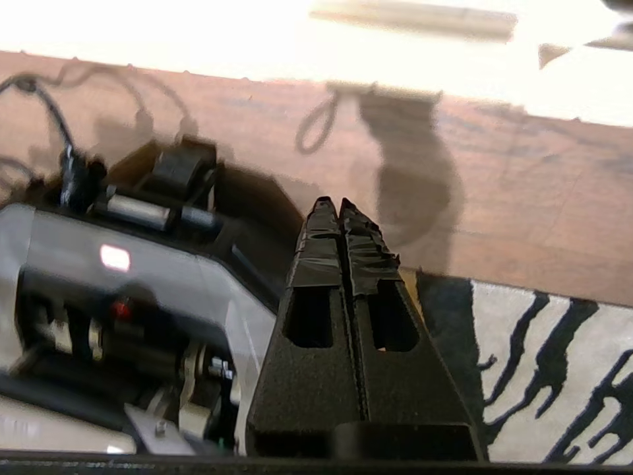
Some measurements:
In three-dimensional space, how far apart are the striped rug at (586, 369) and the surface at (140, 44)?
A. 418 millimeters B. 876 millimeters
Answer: B
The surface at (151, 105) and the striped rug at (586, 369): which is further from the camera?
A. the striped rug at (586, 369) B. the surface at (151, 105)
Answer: A
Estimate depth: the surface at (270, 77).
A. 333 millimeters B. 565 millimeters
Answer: B
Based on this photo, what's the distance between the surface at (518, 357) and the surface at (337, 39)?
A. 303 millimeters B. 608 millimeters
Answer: B
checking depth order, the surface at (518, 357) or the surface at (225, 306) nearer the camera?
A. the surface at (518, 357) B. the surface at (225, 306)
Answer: B
